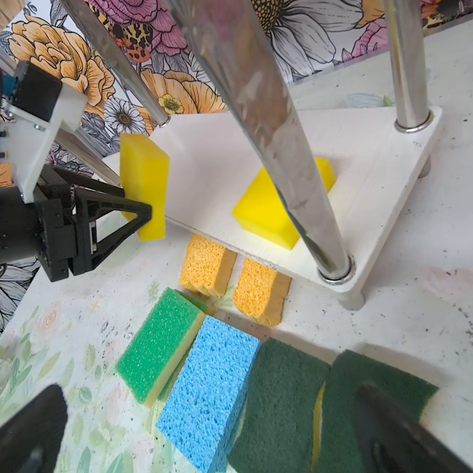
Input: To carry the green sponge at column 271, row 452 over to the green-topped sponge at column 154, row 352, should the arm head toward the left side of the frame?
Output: yes
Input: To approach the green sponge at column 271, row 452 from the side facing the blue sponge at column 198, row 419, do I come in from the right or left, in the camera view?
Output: left
